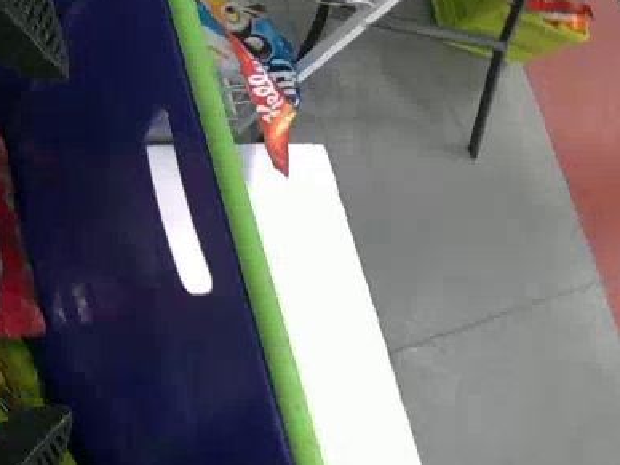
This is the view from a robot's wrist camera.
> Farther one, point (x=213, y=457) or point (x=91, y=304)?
In this photo, of point (x=213, y=457) and point (x=91, y=304), the more distant one is point (x=91, y=304).
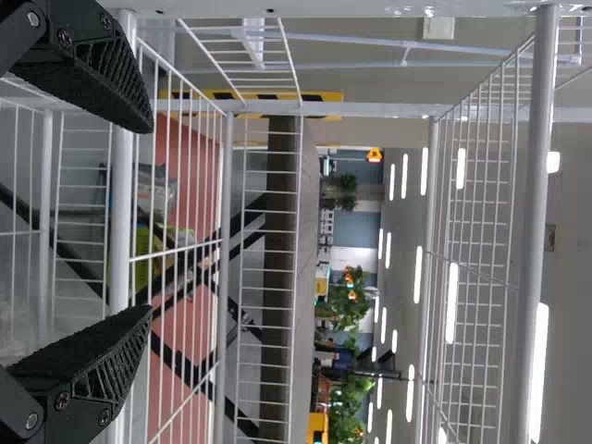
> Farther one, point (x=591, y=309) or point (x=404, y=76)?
In this photo, of point (x=591, y=309) and point (x=404, y=76), the more distant one is point (x=591, y=309).
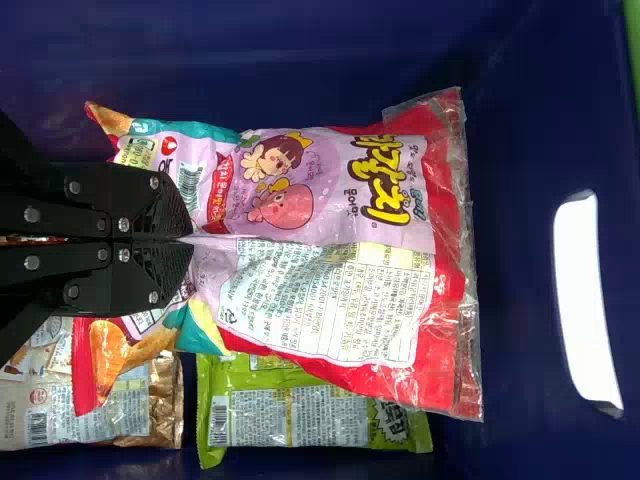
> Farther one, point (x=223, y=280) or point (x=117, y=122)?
In this photo, of point (x=223, y=280) and point (x=117, y=122), the more distant one is point (x=117, y=122).
